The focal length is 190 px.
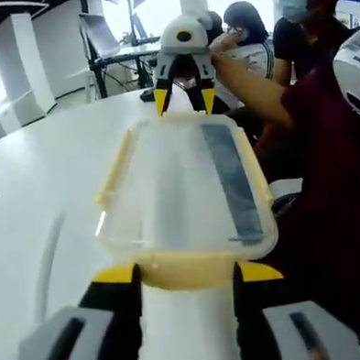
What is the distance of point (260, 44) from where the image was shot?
81.1 centimetres

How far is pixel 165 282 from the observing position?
112mm

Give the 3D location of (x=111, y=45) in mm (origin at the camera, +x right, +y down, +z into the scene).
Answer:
(-348, -667, 746)

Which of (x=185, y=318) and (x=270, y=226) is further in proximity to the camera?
(x=185, y=318)

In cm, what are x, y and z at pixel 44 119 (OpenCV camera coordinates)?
(-62.3, -27.1, 69.3)

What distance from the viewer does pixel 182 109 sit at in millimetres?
482

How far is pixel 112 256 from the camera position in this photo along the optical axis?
0.728ft

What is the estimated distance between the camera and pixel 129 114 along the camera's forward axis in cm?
51.0

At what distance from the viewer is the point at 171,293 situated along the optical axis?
0.182 meters

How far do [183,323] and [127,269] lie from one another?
117 millimetres

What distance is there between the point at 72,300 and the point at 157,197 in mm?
178

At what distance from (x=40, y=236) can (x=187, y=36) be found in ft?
1.358

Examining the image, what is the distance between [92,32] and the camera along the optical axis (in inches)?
23.77

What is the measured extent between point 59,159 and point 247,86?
0.476 metres

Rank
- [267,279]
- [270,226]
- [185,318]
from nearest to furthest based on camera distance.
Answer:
[267,279], [270,226], [185,318]

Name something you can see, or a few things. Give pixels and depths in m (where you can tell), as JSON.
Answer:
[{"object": "white table", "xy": [15, 231]}, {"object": "clear storage box", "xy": [184, 184]}, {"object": "yellow end latch", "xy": [189, 284], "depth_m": 0.112}]

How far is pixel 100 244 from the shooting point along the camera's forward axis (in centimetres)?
23.7

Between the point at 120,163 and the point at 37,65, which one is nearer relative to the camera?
the point at 120,163
